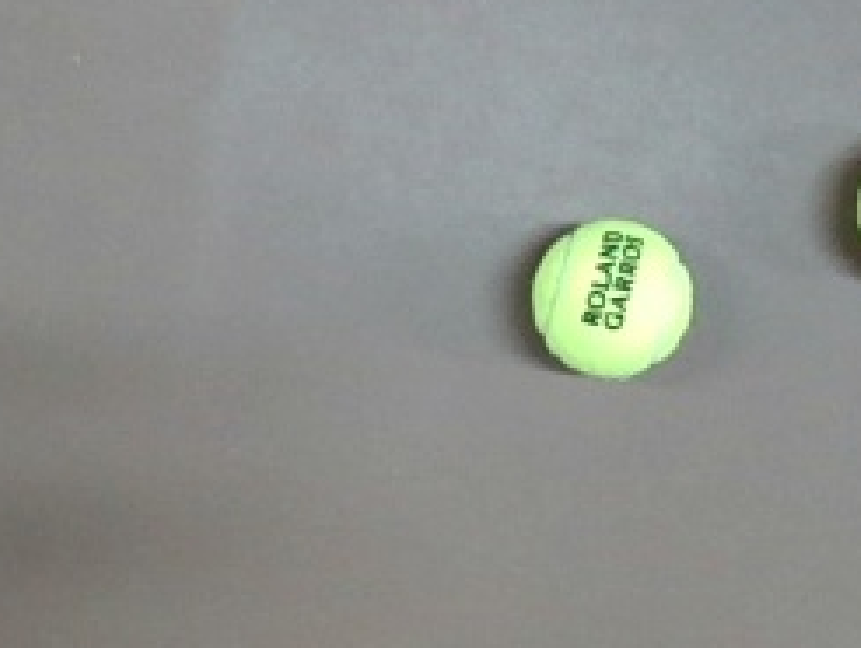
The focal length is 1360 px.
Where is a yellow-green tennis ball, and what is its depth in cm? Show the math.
Position in the image: (614, 295)
Edge pixels: (533, 299), (691, 299)
Span in pixels = 691 - 533 = 158 px
Real span ≈ 6.5 cm
Depth = focal length * real span / span in pixels = 1360 * 6.5 / 158 = 55.9 cm
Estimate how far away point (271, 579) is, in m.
0.624
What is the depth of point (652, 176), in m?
0.618
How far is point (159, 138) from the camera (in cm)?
60.4
